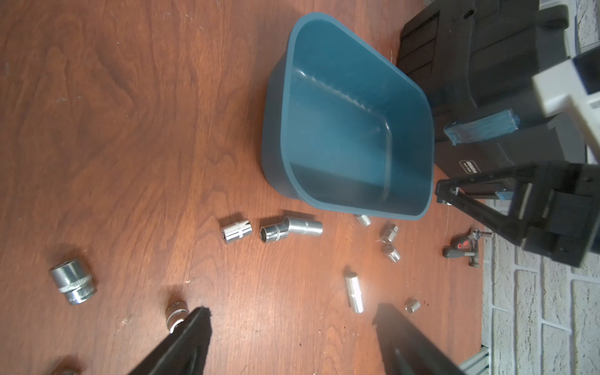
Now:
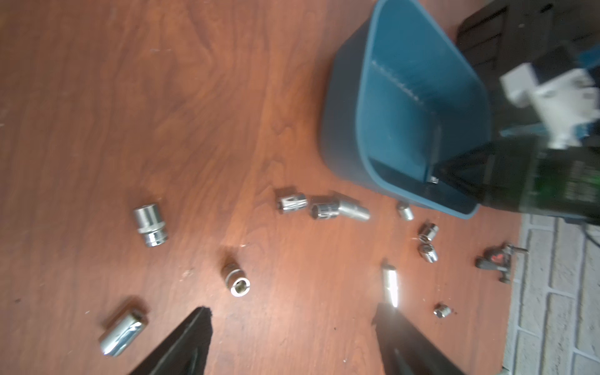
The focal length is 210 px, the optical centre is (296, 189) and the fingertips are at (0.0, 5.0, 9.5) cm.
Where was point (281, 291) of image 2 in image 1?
[236, 319]
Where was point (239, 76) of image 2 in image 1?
[165, 112]
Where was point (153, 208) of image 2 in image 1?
[73, 265]
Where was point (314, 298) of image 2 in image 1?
[274, 319]
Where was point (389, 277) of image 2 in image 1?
[352, 285]
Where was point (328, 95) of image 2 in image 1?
[265, 119]
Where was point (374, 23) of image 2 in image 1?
[291, 51]
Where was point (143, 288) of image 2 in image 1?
[74, 347]
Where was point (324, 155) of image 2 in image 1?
[268, 178]
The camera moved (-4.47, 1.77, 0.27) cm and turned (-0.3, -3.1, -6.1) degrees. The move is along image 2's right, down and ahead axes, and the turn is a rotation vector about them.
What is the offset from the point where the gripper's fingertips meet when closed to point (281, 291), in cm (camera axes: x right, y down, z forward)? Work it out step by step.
Same point in image 1: (236, 319)
Lens distortion: small
With the camera's turn undone = (236, 319) rotated by (0.3, 3.1, 6.1) degrees = (235, 309)
Parallax in x = 235 - 281 = -46 px
Pixels from centre = 235 - 296 = -61 px
Depth = (focal length * move right - pixels from centre * move ahead) / parallax = (210 * (-4.47) - (-61) * 0.27) / (-46) = (-938.7 - (-16.47)) / (-46) = -922.23 / (-46) = 20.0 cm
Right of the camera ≈ -1.4 cm
Down from the camera ≈ 9.1 cm
From the fingertips = (right, down, depth) - fingertips = (-1.4, 9.1, 20.0) - (0.0, 5.0, 9.5) = (-1.4, 4.1, 10.5) cm
Between the fingers? no
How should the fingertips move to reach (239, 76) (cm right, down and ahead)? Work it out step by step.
Same point in image 1: (165, 112)
Lens distortion: small
With the camera's turn undone = (165, 112) rotated by (0.3, 3.1, 6.1) degrees = (189, 101)
Parallax in x = 189 - 239 = -50 px
Pixels from centre = 189 - 296 = -107 px
Depth = (focal length * move right - pixels from centre * move ahead) / parallax = (210 * (-4.47) - (-107) * 0.27) / (-50) = (-938.7 - (-28.89)) / (-50) = -909.81 / (-50) = 18.2 cm
Right of the camera ≈ -4.9 cm
Down from the camera ≈ -9.2 cm
From the fingertips = (right, down, depth) - fingertips = (-4.9, -9.2, 18.2) - (0.0, 5.0, 9.5) = (-4.9, -14.2, 8.7) cm
Between the fingers? no
